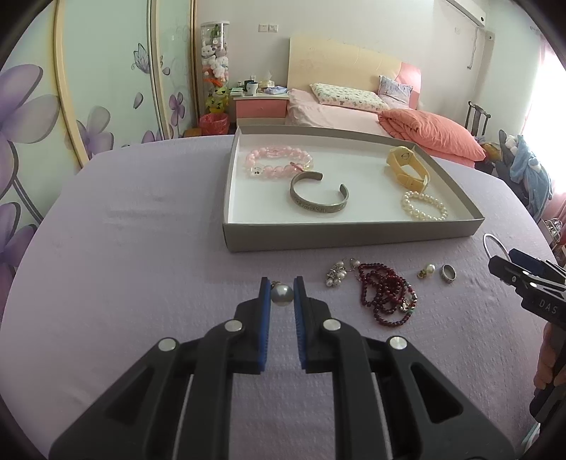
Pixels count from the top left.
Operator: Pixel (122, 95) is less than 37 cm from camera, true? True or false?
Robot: False
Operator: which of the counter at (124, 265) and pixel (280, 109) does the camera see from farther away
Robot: The farther one is pixel (280, 109).
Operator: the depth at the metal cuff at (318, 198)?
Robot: It's 24.0 cm away.
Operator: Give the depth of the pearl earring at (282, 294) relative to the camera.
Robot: Somewhere near 11.9 cm.
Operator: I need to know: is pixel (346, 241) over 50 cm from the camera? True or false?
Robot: False
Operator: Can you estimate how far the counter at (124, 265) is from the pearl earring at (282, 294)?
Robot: About 15.6 cm, straight-line.
